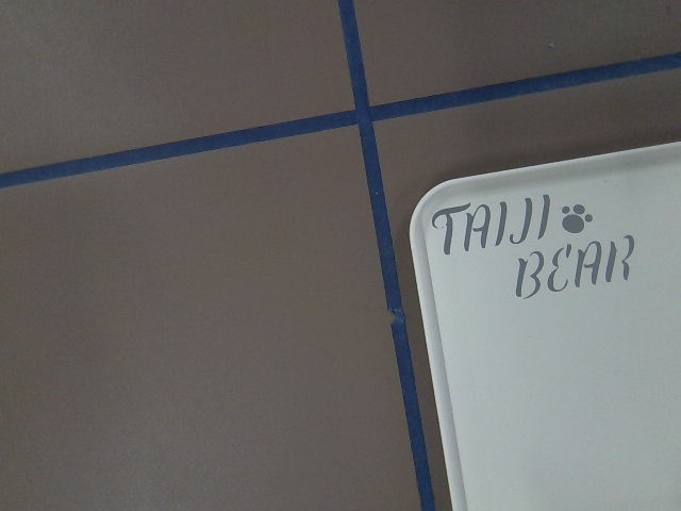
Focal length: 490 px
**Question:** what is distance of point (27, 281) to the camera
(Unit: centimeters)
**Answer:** Point (27, 281) sits about 34.4 cm away.

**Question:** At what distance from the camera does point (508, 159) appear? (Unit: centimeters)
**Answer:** Approximately 32.7 cm.

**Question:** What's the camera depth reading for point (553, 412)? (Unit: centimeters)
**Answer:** About 33.4 cm.

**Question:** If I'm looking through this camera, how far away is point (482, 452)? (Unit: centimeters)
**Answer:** About 33.7 cm.

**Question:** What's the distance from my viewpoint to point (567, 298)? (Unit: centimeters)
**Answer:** Around 32.9 cm.

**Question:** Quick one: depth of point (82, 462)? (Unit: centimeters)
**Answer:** Approximately 35.2 cm.

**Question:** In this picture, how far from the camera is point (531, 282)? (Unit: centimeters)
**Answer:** I'd estimate 32.9 cm.

